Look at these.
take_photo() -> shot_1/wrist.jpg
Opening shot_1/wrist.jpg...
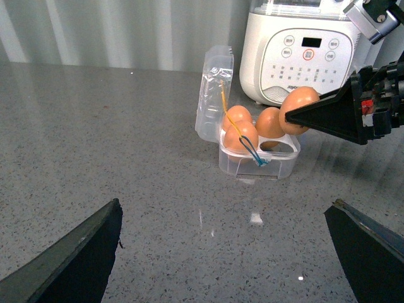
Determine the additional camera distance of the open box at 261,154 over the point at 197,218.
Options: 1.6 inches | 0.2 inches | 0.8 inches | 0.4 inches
1.6 inches
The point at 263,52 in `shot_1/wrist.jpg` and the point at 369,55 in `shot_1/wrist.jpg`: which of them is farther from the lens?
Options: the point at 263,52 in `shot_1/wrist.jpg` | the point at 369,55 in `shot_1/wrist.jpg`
the point at 369,55 in `shot_1/wrist.jpg`
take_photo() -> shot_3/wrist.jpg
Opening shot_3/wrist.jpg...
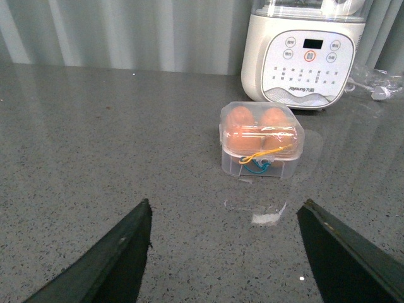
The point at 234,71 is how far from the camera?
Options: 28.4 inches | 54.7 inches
28.4 inches
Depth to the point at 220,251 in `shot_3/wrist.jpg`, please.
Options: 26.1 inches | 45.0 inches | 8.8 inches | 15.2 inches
8.8 inches
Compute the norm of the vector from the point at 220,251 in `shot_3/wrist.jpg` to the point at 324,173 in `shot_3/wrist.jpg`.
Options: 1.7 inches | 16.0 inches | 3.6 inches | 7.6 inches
7.6 inches
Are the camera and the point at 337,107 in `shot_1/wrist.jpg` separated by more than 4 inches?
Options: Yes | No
Yes
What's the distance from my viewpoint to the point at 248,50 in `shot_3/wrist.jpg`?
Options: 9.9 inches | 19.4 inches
19.4 inches
